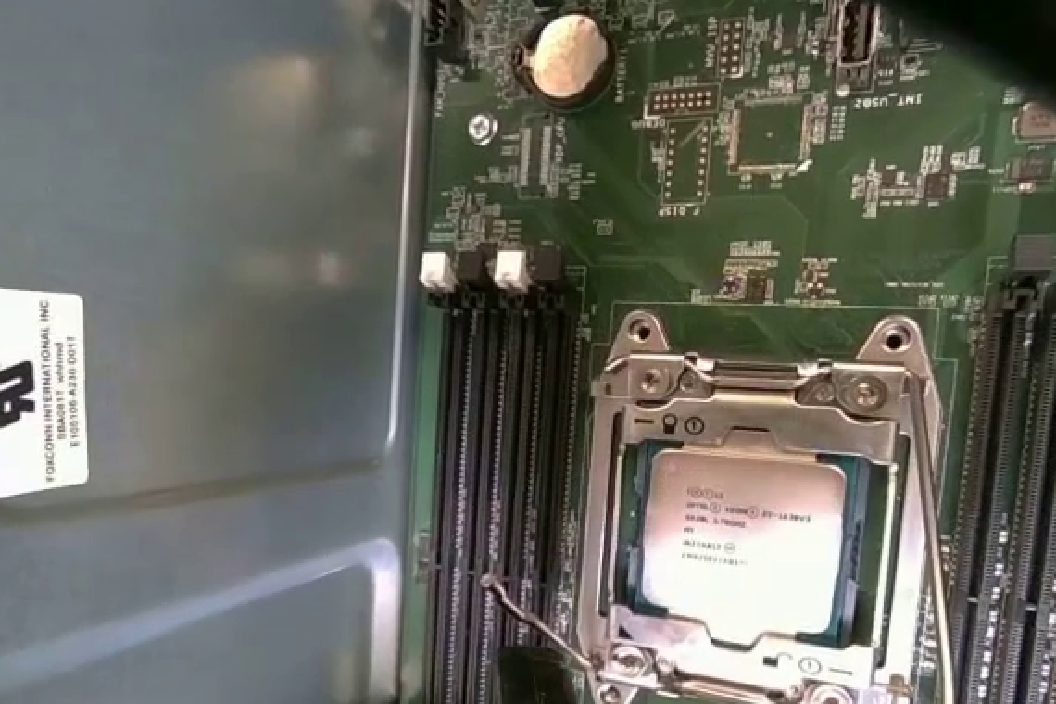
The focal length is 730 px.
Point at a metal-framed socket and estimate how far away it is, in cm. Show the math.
Pixel: (766, 393)
Edge pixels: (584, 519), (924, 546)
Span in the image = sqrt((924 - 584)^2 + (546 - 519)^2) = 341 px
Real span: about 7.5 cm
Distance from the camera = focal length * real span / span in the image = 730 * 7.5 / 341 = 16.1 cm
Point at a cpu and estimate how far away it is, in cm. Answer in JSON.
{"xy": [751, 547], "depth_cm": 16.5}
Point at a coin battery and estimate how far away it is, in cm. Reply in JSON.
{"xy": [567, 56], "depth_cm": 17.7}
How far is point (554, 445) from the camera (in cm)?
18.9
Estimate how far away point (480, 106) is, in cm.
19.4
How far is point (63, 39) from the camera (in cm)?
10.6
